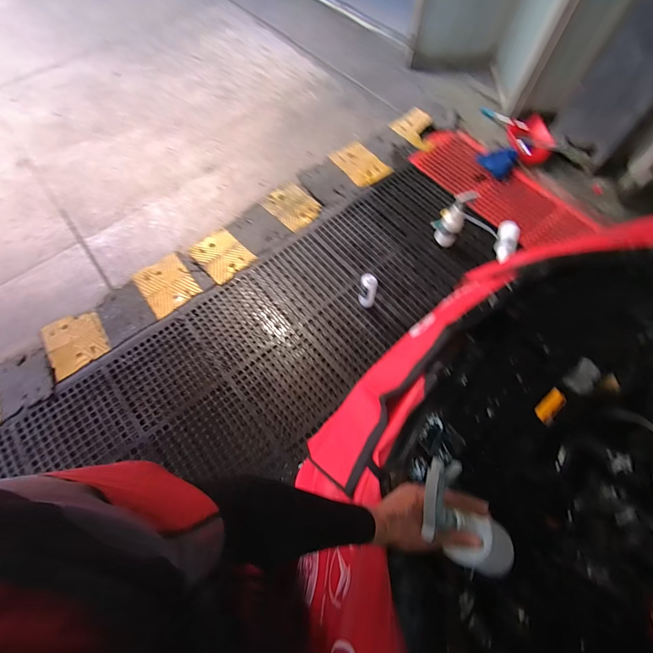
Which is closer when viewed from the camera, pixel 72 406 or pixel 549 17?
pixel 72 406

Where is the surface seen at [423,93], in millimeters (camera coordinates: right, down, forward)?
(633, -1517, 2160)

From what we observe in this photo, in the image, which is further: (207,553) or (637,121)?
(637,121)

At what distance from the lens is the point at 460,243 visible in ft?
5.851

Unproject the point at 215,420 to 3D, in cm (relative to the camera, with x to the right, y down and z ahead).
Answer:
(-45.8, 38.4, 135.7)

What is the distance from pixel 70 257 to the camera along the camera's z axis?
1679 mm

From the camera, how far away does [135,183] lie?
1.912 m

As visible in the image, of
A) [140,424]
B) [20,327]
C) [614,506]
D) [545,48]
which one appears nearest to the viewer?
[614,506]

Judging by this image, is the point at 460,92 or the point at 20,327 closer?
the point at 20,327

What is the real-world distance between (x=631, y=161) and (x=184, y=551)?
8.029 ft

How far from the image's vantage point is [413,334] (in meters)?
0.871

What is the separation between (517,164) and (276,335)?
174.0cm

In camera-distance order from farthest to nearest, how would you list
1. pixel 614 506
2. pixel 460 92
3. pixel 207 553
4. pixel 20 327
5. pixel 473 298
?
pixel 460 92 > pixel 20 327 > pixel 473 298 > pixel 614 506 > pixel 207 553

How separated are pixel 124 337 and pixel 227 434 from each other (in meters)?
0.671

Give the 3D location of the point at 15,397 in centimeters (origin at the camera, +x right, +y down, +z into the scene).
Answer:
(-128.3, 29.1, 135.7)

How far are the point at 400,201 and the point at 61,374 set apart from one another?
72.18 inches

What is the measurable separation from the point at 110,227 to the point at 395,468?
6.269 ft

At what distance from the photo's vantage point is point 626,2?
1.501 meters

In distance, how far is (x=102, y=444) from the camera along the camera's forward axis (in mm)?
1303

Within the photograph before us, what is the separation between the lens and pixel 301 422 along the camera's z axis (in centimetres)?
136.6

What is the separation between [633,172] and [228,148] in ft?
7.255

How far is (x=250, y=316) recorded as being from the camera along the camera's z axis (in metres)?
1.564

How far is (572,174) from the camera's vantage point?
6.241ft
